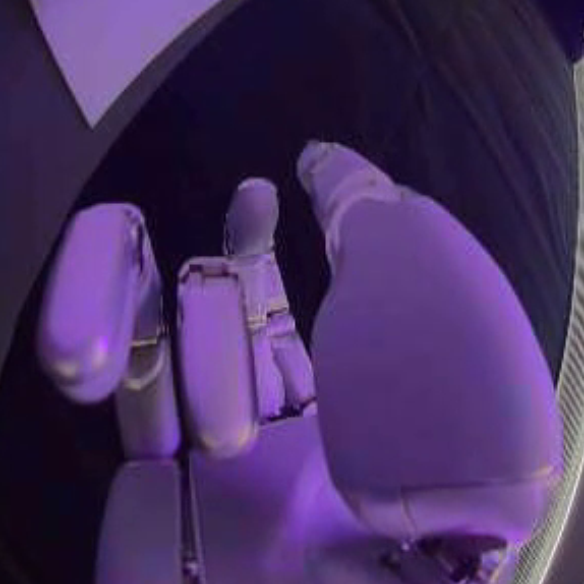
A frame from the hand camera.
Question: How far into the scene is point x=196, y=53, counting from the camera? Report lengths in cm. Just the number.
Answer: 25.0

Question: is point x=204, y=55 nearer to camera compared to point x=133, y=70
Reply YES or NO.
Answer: NO

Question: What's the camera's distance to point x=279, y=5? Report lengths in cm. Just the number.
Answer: 28.0

